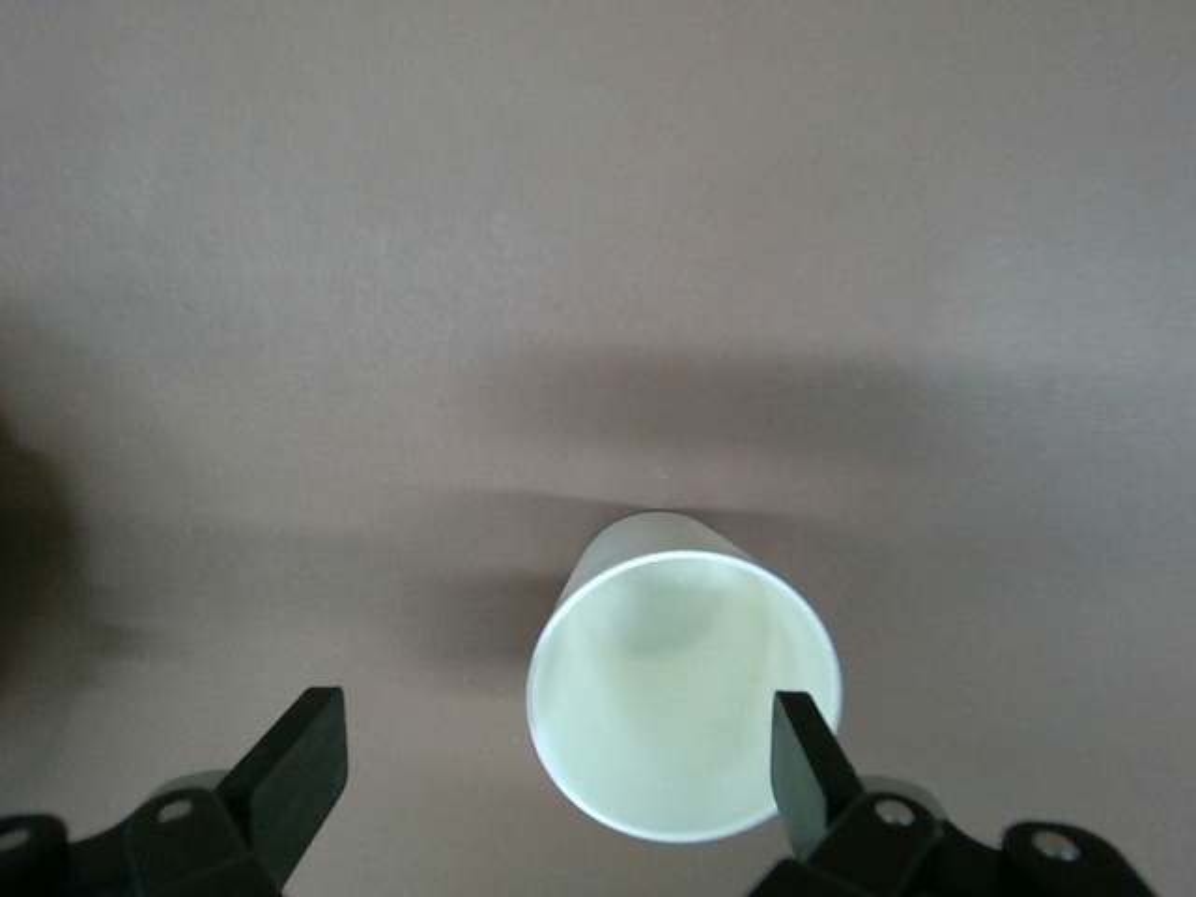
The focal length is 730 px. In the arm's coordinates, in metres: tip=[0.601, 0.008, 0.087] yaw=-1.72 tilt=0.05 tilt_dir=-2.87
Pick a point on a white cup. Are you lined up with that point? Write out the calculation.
White cup: at (669, 640)
Spot straight below the gripper: (563, 672)
Gap right in the picture ≈ 0.034 m
Gap up in the picture ≈ -0.014 m (as if seen from straight overhead; perspective puts the point's pixel above the landing spot)
Picture right, in the arm's axes = (cos(yaw), sin(yaw)) = (cos(-1.72), sin(-1.72)) = (-0.149, -0.989)
Picture up, in the arm's axes = (-sin(yaw), cos(yaw)) = (0.989, -0.149)
Move = gap right · picture right + gap up · picture up = 0.034 · (-0.149, -0.989) + (-0.014) · (0.989, -0.149) = (-0.019, -0.032) m
Target = tip + move = (0.601, 0.008) + (-0.019, -0.032) = (0.582, -0.024) m
Length of the move = √((-0.019)² + (-0.032)²) = 0.037 m
Lined up (within 0.02 m)? 0.037 ≥ 0.02, so no
